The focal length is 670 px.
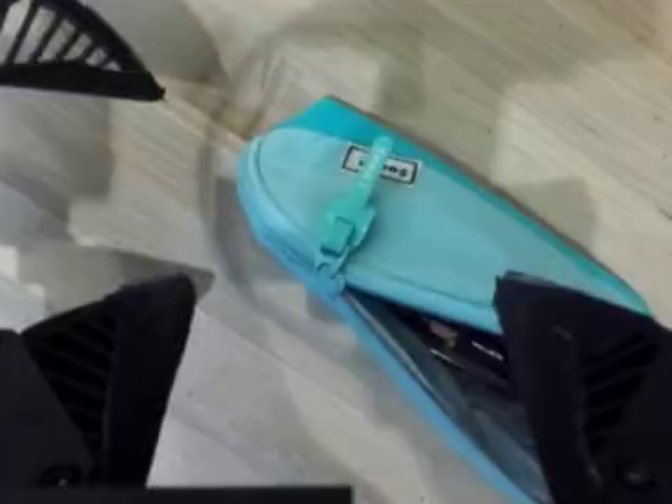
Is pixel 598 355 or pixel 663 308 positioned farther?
pixel 663 308

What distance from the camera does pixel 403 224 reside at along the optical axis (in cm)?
26.4

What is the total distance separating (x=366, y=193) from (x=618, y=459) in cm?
16.7

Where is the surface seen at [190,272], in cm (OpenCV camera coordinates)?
(-7.8, 1.1, 35.8)

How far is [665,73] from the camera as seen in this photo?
31.6 cm

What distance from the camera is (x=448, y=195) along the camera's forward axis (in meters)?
0.286

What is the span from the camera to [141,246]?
0.356 m

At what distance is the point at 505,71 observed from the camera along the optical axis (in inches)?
12.63

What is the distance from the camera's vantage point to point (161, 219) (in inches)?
13.83

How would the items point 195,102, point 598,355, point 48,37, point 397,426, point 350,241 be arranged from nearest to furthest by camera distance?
point 598,355, point 48,37, point 350,241, point 195,102, point 397,426

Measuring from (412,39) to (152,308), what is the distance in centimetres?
21.0

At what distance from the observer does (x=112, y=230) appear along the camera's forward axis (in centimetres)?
35.5

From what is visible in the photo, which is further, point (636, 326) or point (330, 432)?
point (330, 432)

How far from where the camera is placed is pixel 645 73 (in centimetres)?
31.7

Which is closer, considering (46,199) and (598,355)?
(598,355)

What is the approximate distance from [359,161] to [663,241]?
0.167 m

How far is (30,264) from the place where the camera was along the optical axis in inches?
14.29

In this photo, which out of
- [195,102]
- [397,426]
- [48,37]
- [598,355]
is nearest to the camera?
[598,355]

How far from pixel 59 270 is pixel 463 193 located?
0.221 metres

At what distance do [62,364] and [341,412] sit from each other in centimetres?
25.2

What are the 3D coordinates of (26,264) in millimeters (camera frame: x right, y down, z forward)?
(-168, 7, 363)

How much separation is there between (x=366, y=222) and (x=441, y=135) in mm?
97

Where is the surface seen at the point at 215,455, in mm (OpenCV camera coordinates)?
(-69, 118, 386)
